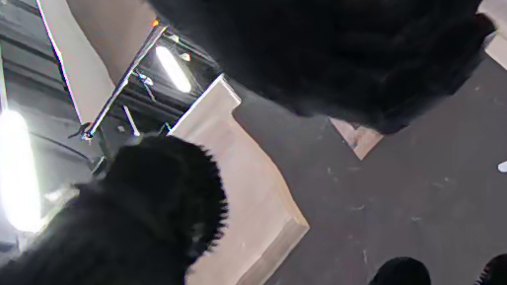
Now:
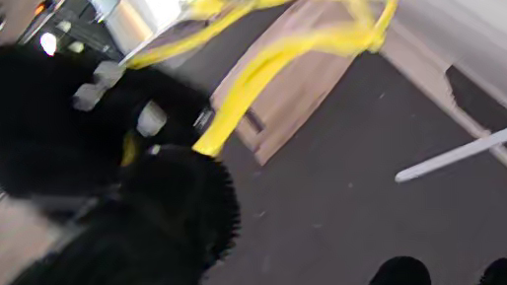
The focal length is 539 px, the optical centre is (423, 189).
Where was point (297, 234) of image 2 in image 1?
[394, 228]
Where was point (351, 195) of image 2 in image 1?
[447, 189]
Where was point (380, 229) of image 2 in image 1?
[476, 222]
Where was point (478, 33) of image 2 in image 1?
out of view
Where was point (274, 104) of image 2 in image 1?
hidden
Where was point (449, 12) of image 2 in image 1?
out of view
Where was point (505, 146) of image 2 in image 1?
out of view
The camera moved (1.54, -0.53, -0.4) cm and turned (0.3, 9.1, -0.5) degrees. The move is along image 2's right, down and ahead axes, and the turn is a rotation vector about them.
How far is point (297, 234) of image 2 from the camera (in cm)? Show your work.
In image 1: (394, 228)
Lens distortion: small
Without the rotation = (394, 228) rotated by (-0.3, -9.1, 0.5) degrees = (306, 231)
Parallax in x = 306 - 297 = 9 px, too small to triangulate
Estimated depth ≈ 86.9 cm
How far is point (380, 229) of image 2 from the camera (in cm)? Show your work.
In image 1: (476, 222)
Lens distortion: small
Without the rotation = (476, 222) rotated by (-0.3, -9.1, 0.5) degrees = (390, 225)
Parallax in x = 390 - 380 = 10 px
Pixels from centre = 390 - 423 = -33 px
Depth = (focal length * move right - pixels from centre * move ahead) / parallax = (539 * 1.54 - (-33) * (-0.4)) / 10 = (830.06 - 13.2) / 10 = 816.86 / 10 = 81.7 cm
